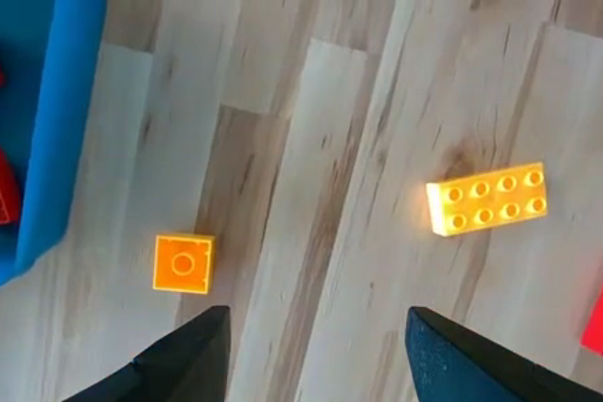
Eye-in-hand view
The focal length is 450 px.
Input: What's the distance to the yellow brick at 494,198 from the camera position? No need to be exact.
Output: about 26 centimeters
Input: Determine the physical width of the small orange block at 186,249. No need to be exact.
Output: about 3 centimeters
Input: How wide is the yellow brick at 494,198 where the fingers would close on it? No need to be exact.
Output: about 3 centimeters
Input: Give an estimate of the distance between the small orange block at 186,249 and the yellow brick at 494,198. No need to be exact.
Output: about 18 centimeters
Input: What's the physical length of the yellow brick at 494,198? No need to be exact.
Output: about 7 centimeters
